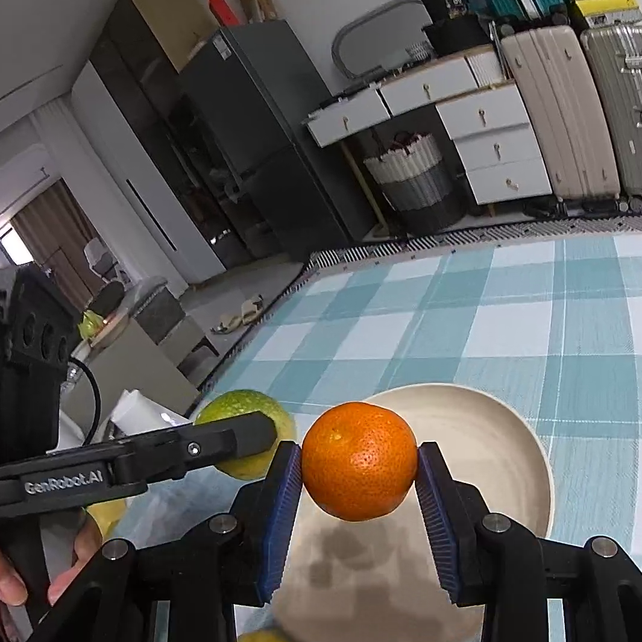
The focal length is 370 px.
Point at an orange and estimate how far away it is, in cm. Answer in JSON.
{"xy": [358, 460], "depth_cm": 10.6}
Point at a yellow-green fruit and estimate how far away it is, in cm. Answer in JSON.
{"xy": [234, 403], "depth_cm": 16.1}
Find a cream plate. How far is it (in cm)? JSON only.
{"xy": [361, 596], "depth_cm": 19.2}
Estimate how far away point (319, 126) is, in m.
1.415
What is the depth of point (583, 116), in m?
0.895
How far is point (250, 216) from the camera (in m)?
2.204
